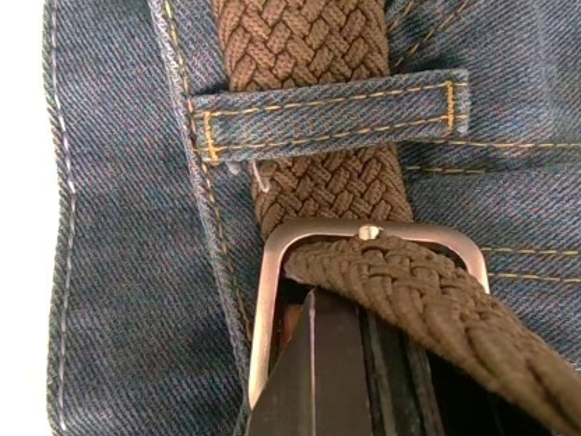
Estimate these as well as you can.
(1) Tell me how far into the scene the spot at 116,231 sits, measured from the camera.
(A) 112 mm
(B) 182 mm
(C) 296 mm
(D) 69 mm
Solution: A
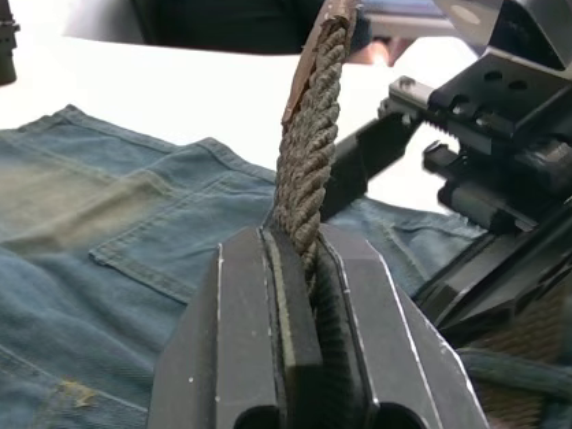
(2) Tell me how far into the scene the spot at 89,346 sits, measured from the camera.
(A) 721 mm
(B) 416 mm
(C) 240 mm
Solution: C
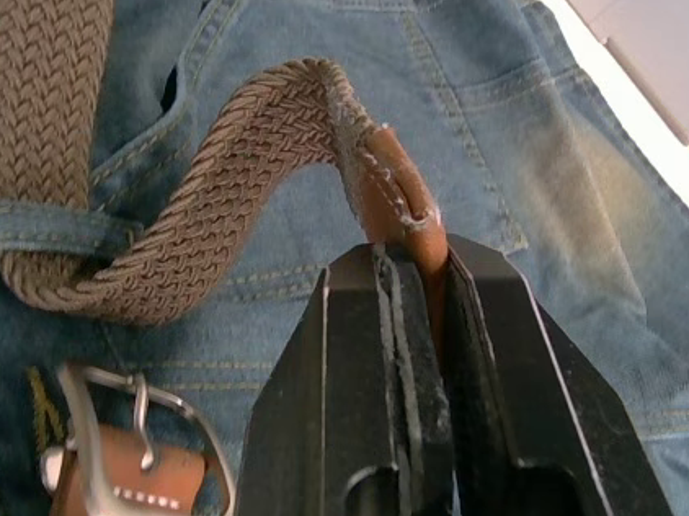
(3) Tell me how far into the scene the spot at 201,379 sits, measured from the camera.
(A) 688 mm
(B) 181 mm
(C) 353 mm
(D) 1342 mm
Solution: B
